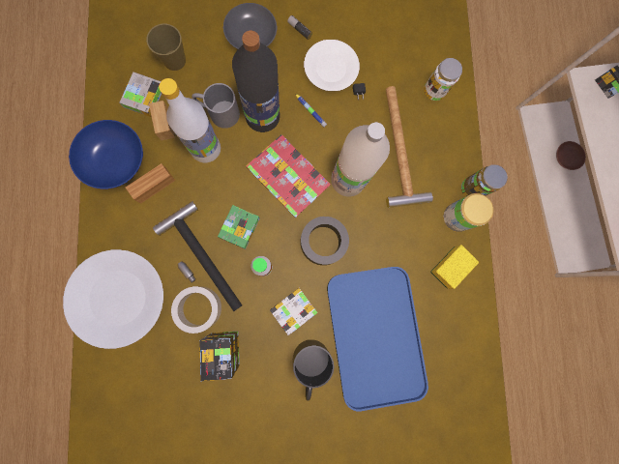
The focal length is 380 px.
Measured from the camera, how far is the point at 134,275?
0.903m

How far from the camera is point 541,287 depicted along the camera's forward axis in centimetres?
160.9

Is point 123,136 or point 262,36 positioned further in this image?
point 262,36

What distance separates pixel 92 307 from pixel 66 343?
30.45 inches

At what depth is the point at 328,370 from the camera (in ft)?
2.814

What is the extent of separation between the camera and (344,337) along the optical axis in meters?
0.911

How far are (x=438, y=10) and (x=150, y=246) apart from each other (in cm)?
98.0

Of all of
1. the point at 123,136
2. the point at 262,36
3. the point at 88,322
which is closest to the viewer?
the point at 88,322

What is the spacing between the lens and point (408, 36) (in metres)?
1.031

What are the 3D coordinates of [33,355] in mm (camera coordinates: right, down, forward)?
(-1053, 470, 1465)

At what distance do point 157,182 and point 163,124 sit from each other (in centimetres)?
14.1

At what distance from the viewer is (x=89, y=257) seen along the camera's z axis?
0.884 metres

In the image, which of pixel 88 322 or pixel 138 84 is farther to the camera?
pixel 138 84

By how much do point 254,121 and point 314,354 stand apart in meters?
0.568

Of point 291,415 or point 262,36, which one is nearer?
point 291,415

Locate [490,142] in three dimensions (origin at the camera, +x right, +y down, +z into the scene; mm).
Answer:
(795, -392, 1685)

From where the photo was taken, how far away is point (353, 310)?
92.1 centimetres

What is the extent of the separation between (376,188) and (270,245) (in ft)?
0.989

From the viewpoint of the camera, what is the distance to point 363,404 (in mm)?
893

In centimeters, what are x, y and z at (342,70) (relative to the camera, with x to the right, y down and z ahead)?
(8.7, -42.3, 100.3)

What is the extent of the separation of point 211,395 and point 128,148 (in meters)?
0.624

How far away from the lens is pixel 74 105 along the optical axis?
1.606 metres

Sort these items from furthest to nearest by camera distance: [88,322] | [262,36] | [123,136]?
[262,36] → [123,136] → [88,322]
